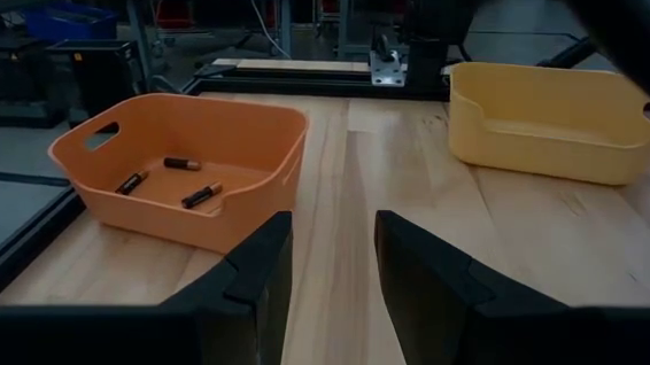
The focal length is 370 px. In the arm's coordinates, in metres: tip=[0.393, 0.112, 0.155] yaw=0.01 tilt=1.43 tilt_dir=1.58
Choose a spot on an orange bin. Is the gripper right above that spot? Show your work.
Orange bin: pixel (241, 137)
Spot straight below the gripper: below the image
Offset right in the image: about -0.068 m
Offset up in the image: about 0.265 m
Image right, in the arm's axes = (cos(yaw), sin(yaw)) = (cos(0.01), sin(0.01)) = (1.000, 0.010)
Image up, in the arm's axes = (-sin(yaw), cos(yaw)) = (-0.010, 1.000)
Move = offset right * image right + offset up * image up = -0.068 * (1.000, 0.010) + 0.265 * (-0.010, 1.000) = (-0.071, 0.264) m
Goal = tip + move = (0.393, 0.112) + (-0.071, 0.264) = (0.322, 0.376) m
Length of the move = sqrt((-0.071)^2 + 0.264^2) = 0.273 m
Lined up (within 0.02 m)? 0.273 >= 0.02, so no
